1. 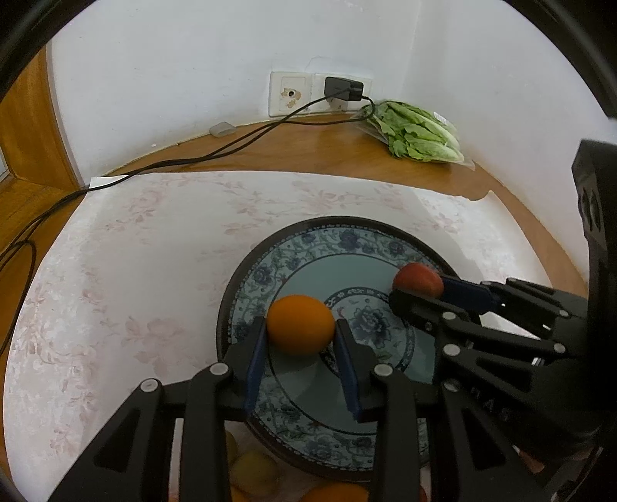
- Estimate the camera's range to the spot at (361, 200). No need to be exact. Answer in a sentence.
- The spot at (361, 200) sits about 0.24 m away.
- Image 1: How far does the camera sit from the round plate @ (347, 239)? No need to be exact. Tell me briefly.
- 0.18 m, roughly.
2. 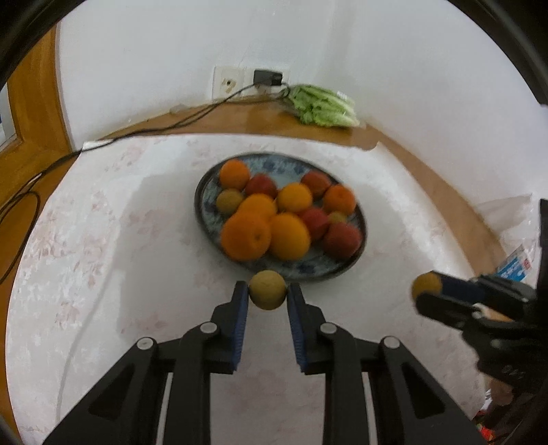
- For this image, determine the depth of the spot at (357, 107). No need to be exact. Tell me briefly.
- Close to 0.56 m.
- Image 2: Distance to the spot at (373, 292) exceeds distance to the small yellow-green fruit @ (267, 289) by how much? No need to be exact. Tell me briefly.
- 0.06 m behind.
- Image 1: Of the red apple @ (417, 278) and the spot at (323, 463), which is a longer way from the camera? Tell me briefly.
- the red apple @ (417, 278)
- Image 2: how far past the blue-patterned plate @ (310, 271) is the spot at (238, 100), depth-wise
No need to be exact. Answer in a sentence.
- The gap is 0.29 m.
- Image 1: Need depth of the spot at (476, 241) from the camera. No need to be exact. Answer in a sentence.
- I'd estimate 0.22 m.
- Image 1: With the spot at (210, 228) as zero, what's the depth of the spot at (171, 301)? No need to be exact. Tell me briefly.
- Approximately -0.05 m.
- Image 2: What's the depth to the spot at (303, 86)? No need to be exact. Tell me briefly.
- Approximately 0.42 m.
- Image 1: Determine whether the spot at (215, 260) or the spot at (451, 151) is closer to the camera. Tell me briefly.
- Going with the spot at (215, 260).
